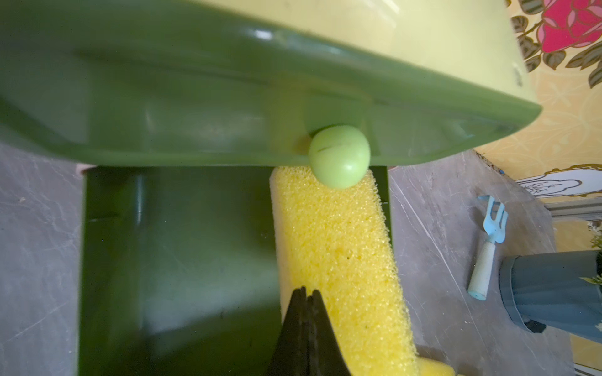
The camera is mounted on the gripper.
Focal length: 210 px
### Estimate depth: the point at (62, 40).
It's roughly 37 mm from the lens.

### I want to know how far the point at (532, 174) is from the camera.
It's 549 mm away.

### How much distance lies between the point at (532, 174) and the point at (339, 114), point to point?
Somewhere around 761 mm.

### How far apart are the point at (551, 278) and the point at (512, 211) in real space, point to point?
Just about 192 mm.

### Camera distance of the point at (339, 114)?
Roughly 68 mm from the viewpoint.

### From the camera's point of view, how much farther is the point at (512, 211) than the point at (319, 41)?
The gap is 464 mm.

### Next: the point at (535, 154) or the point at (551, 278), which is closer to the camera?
The point at (551, 278).

